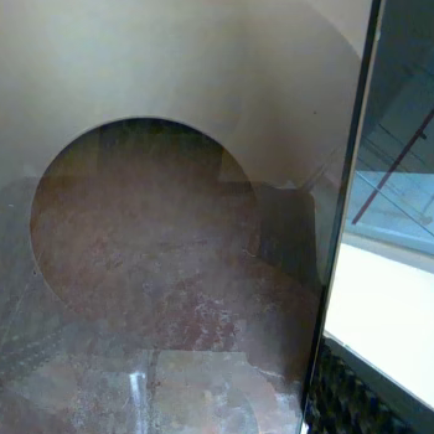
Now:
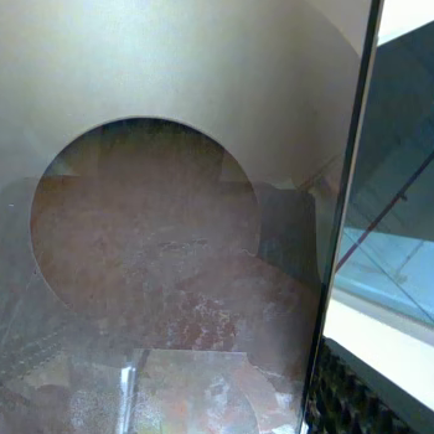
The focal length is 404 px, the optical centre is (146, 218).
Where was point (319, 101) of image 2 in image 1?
moved
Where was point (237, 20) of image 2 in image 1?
moved
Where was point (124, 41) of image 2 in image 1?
moved
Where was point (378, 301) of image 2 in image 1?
[403, 245]
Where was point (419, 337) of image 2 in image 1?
out of view
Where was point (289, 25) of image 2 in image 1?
moved
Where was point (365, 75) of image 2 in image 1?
on the gripper
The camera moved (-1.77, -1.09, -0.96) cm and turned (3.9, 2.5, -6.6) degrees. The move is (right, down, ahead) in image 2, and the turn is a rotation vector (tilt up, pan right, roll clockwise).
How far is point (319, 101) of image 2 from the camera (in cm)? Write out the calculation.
In image 1: it moved, so can't triangulate
Depth ≈ 7.8 cm
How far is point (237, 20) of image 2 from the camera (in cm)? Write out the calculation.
In image 1: it moved, so can't triangulate
Depth ≈ 7.3 cm
